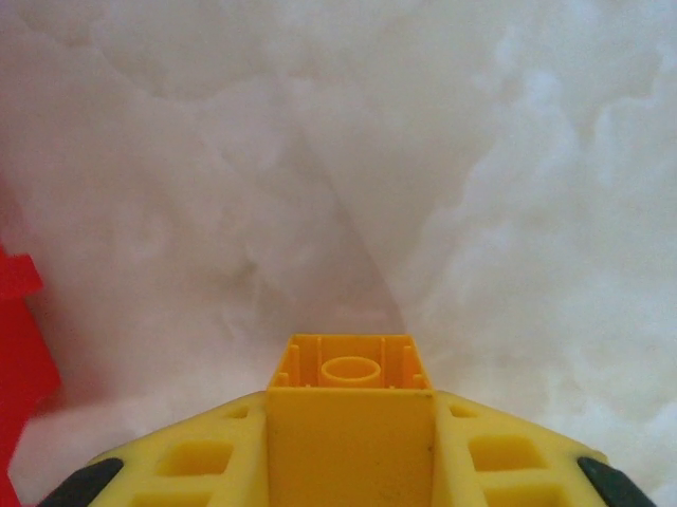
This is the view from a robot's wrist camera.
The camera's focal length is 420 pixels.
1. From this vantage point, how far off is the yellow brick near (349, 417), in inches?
3
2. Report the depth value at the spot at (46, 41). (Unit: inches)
4
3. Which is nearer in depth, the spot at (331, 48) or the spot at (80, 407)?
spot at (331, 48)
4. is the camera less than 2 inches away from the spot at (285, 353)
No.
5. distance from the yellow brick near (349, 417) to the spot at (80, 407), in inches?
4
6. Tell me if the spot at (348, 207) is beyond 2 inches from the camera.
Yes.
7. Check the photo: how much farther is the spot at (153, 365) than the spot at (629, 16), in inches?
1
